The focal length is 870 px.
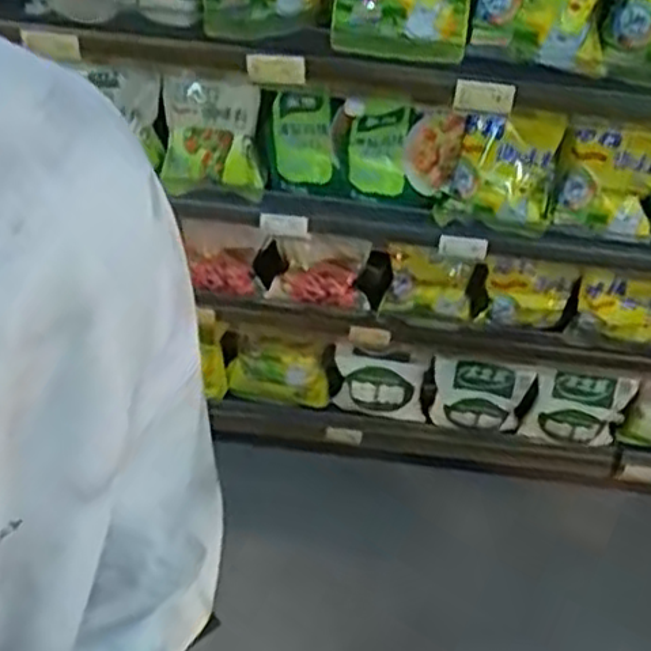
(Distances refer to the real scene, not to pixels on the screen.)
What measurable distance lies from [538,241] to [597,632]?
0.768m

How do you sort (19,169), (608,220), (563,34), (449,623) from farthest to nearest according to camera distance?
(449,623)
(608,220)
(563,34)
(19,169)

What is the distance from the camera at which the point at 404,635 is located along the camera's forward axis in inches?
58.88

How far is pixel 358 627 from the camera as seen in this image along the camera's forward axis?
149.6 centimetres

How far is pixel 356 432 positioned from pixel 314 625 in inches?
12.97

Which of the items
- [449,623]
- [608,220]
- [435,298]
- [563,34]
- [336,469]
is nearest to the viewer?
[563,34]

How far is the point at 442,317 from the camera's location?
4.499ft

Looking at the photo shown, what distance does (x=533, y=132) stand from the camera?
1078mm

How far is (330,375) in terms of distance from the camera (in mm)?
1543

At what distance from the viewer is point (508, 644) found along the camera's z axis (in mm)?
1491

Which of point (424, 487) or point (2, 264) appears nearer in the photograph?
point (2, 264)

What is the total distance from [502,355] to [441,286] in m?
0.173

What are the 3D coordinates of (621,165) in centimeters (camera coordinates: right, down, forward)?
(38.7, -20.9, 111.4)

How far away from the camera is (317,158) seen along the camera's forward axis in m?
1.137

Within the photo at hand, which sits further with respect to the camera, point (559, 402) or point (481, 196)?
point (559, 402)

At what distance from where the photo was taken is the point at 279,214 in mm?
1184

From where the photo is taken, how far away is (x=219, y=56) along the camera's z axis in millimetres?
988

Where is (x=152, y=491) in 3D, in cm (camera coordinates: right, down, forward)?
(-6.3, 6.1, 32.7)

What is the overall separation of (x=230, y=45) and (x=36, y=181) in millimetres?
797

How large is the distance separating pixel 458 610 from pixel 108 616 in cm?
128.8

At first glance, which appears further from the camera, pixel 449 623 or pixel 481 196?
pixel 449 623

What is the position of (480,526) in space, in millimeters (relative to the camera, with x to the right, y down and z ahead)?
(298, 386, 1683)

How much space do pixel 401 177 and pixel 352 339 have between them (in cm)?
35.1
